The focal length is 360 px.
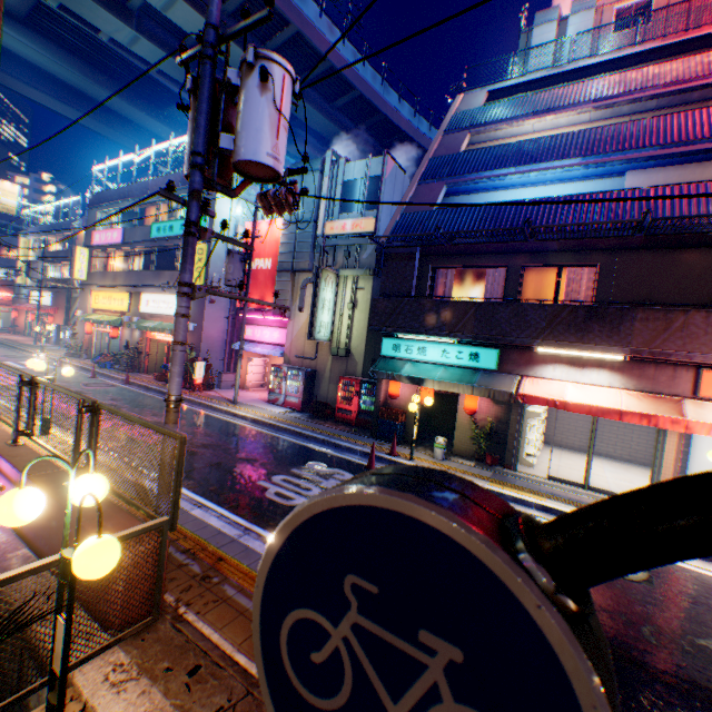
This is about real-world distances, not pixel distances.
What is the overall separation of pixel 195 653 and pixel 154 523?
1465mm

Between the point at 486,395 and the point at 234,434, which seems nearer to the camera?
the point at 486,395

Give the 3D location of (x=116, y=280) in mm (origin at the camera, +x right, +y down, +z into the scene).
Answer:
(-17246, -5402, 25609)

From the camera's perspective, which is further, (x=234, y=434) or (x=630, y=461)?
(x=630, y=461)

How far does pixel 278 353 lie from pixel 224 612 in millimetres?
15458

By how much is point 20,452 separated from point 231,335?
16.0 m

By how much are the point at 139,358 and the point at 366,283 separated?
17.2 metres

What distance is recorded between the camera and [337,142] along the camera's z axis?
35000 millimetres

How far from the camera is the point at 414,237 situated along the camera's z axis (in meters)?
11.5

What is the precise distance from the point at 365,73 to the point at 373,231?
883 inches

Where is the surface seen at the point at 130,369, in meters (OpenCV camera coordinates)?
(-14.65, 0.90, 23.16)

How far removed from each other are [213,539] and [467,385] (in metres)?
8.51

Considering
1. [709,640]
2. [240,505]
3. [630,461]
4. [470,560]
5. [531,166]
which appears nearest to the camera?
[470,560]

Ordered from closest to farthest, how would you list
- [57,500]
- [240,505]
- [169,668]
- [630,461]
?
[169,668]
[57,500]
[240,505]
[630,461]

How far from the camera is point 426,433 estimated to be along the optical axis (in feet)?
53.0

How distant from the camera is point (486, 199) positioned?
1423cm

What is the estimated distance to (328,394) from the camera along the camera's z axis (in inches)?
697

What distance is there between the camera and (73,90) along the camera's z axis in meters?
36.2

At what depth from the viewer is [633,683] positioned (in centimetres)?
446

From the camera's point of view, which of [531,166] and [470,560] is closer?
[470,560]

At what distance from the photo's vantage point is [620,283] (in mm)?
10430

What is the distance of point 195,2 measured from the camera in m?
22.2

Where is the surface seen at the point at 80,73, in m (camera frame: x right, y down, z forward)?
(-24.41, -25.00, 31.56)
